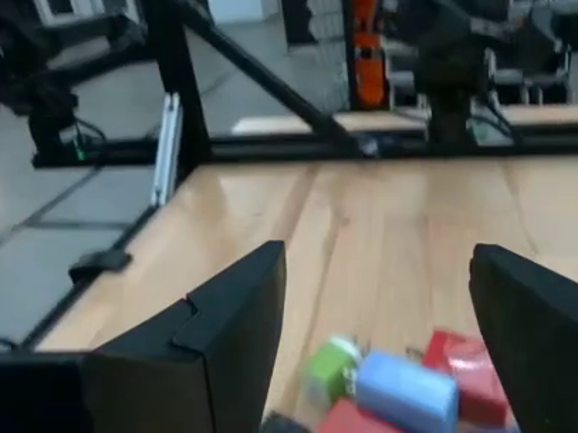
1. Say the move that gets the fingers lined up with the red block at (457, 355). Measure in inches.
right 2.8, then down 6.1
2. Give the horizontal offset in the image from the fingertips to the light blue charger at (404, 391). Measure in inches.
right 1.2
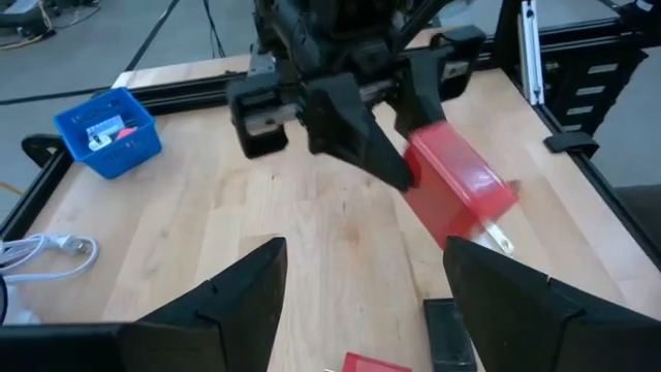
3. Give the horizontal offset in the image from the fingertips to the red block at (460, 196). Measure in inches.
right 1.9
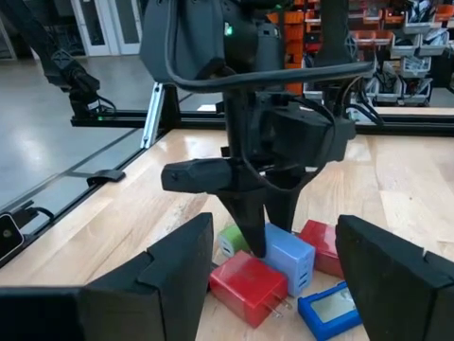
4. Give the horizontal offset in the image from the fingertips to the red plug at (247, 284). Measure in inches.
left 0.3
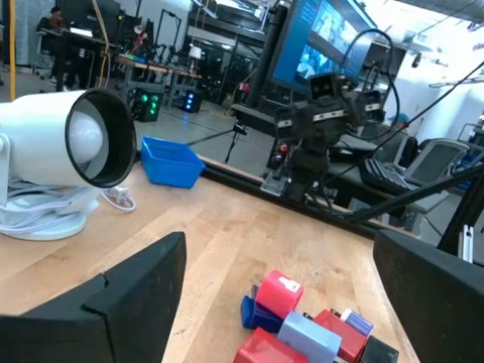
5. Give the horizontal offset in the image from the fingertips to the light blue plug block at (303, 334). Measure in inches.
right 1.6
